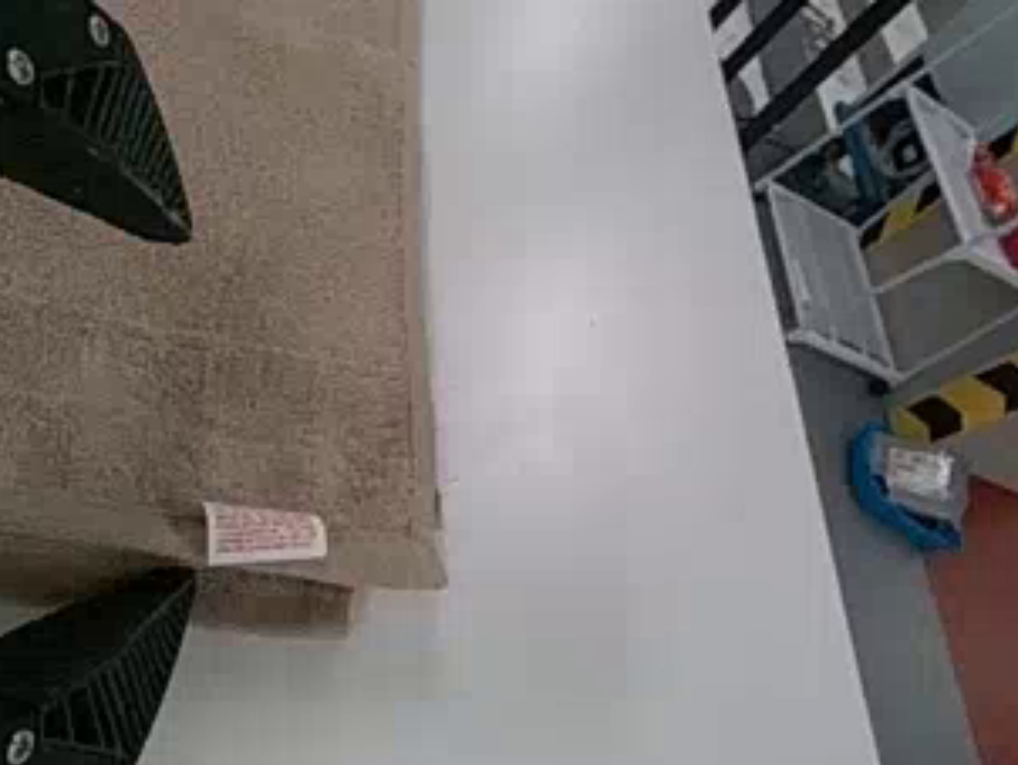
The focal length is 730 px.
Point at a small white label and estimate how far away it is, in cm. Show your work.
Position in the image: (254, 534)
Endpoints: (210, 534), (325, 534)
Size in pixels = 325 - 210 = 115 px
Actual size ≈ 2.8 cm
Depth = focal length · actual size / size in pixels = 730 · 2.8 / 115 = 17.8 cm
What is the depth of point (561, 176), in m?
0.352
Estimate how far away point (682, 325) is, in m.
0.347
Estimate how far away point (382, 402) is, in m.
0.225
